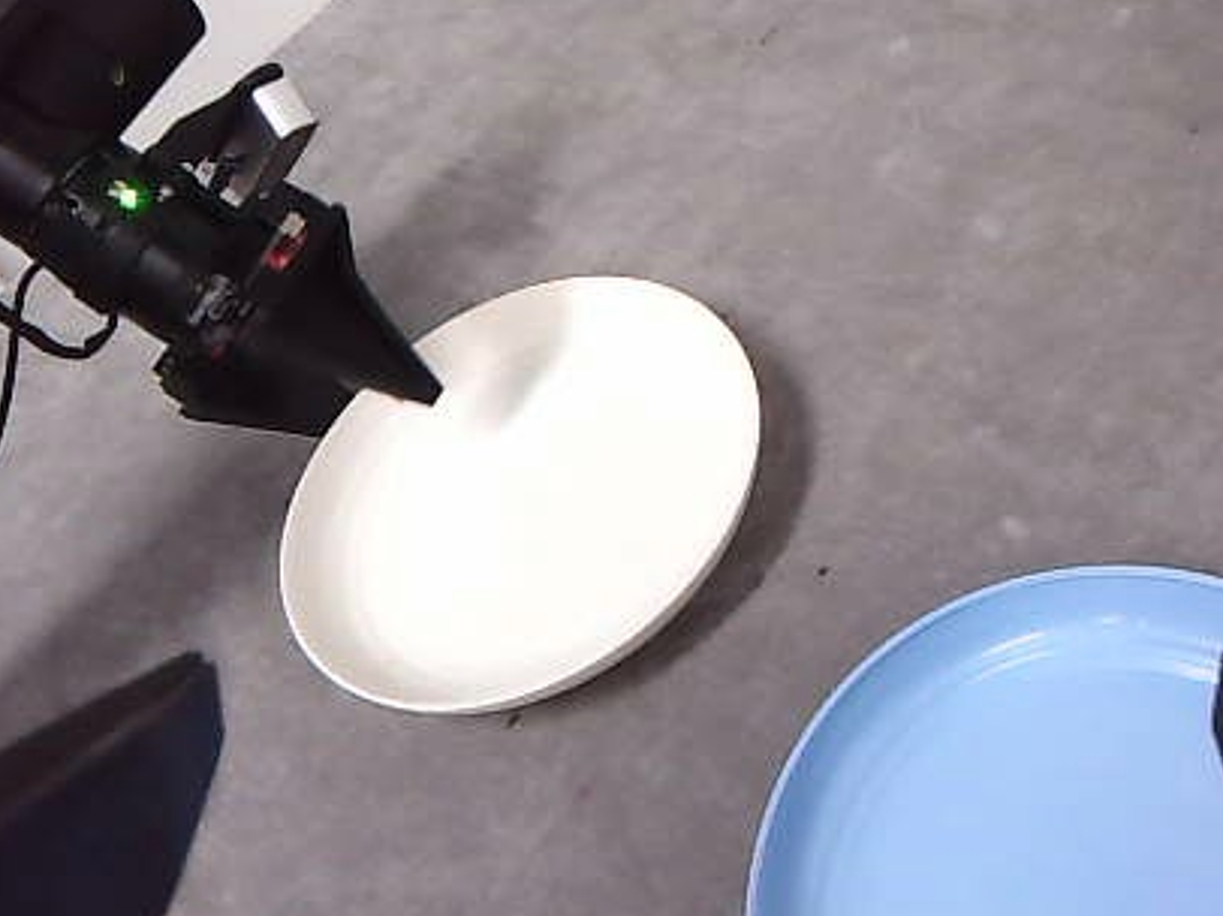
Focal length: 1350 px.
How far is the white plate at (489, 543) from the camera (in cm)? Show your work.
Real size ≈ 19.8 cm
Edges: (337, 683), (710, 311)
Apparent size = √((710 - 337)² + (683 - 311)²) = 527 px
Depth = focal length · real size / apparent size = 1350 · 19.8 / 527 = 50.7 cm
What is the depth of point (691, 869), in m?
0.42
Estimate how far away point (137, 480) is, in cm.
63.8
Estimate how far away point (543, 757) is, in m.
0.47
